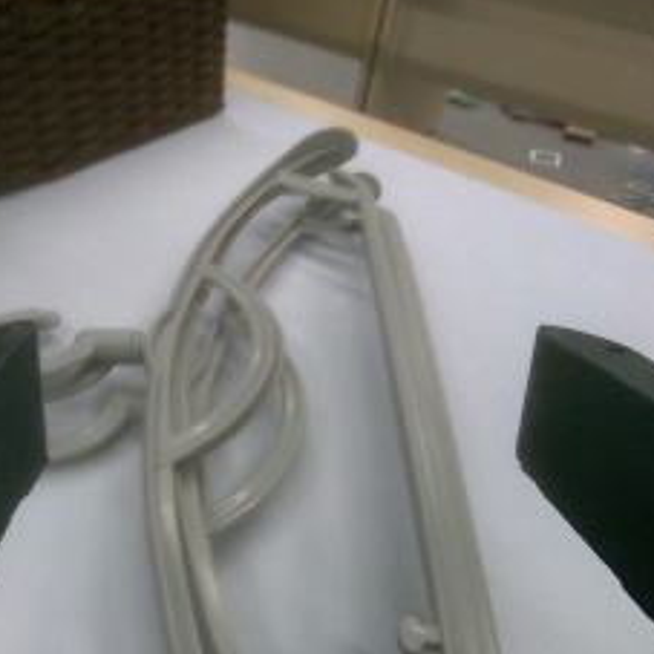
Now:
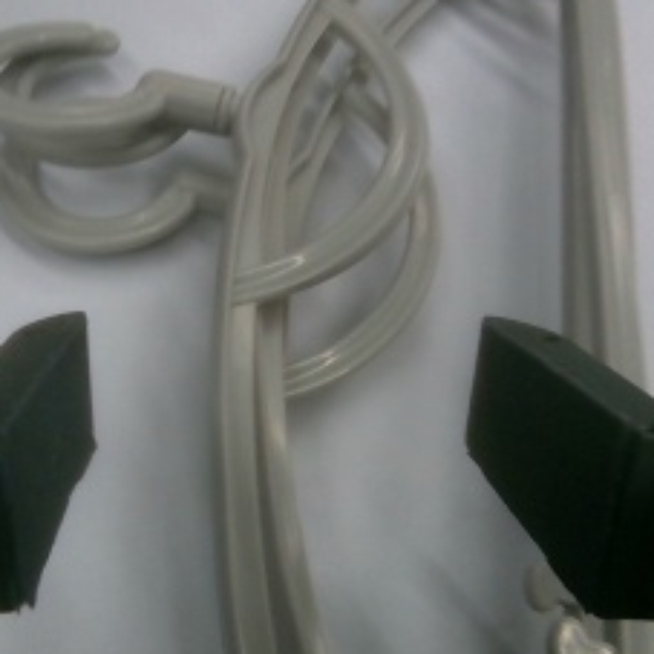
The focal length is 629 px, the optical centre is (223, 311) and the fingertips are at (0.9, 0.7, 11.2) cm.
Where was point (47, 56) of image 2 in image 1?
[10, 334]
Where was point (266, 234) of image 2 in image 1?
[175, 418]
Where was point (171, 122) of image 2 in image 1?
[100, 360]
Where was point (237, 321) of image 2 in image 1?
[160, 479]
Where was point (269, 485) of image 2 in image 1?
[198, 591]
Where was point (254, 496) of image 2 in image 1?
[187, 599]
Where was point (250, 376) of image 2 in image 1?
[174, 517]
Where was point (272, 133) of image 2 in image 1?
[170, 353]
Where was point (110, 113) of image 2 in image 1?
[58, 361]
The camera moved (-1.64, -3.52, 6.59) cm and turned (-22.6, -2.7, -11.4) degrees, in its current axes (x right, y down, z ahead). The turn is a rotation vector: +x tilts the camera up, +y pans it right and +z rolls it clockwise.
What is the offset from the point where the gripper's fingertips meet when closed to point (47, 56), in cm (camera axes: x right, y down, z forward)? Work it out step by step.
In image 1: (10, 334)
Lens distortion: small, but the shift is too small to rely on once the turn is undone
Estimated depth: about 20.6 cm
Right of the camera = (x - centre x) * depth / focal length = (47 - 223) * 20.6 / 629 = -5.8 cm
Down from the camera = (y - centre y) * depth / focal length = (56 - 311) * 20.6 / 629 = -8.4 cm
Offset = (right, down, depth) - fingertips = (-5.8, -8.4, 20.6) - (0.9, 0.7, 11.2) = (-6.7, -9.1, 9.4) cm
Between the fingers? no
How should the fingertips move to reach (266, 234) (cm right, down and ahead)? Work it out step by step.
In image 1: (175, 418)
Lens distortion: small
With the camera's turn undone = (175, 418) rotated by (22.6, 2.7, 11.4) degrees = (209, 159)
Disparity in y = 159 - 234 = -75 px
Pixels from centre = 159 - 311 = -152 px
Depth = (focal length * move down - pixels from centre * move ahead) / disparity = (629 * (-3.52) - (-152) * 6.59) / (-75) = (-2214.08 - (-1001.68)) / (-75) = -1212.4 / (-75) = 16.2 cm
Right of the camera = (x - centre x) * depth / focal length = (266 - 223) * 16.2 / 629 = 1.1 cm
Down from the camera = (y - centre y) * depth / focal length = (234 - 311) * 16.2 / 629 = -2.0 cm
Offset = (right, down, depth) - fingertips = (1.1, -2.0, 16.2) - (0.9, 0.7, 11.2) = (0.2, -2.7, 5.0) cm
Between the fingers? no
